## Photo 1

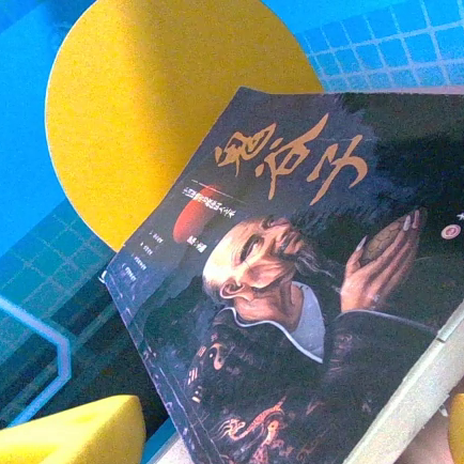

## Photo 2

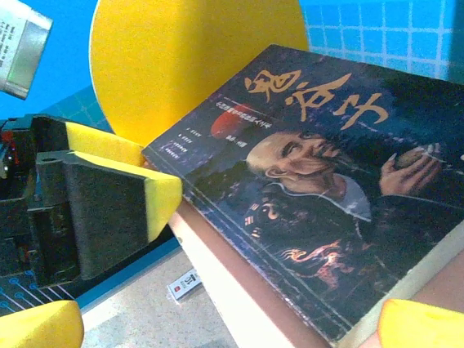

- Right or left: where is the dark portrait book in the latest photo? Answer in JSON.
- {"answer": "right"}
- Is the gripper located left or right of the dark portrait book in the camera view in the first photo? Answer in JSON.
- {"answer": "left"}
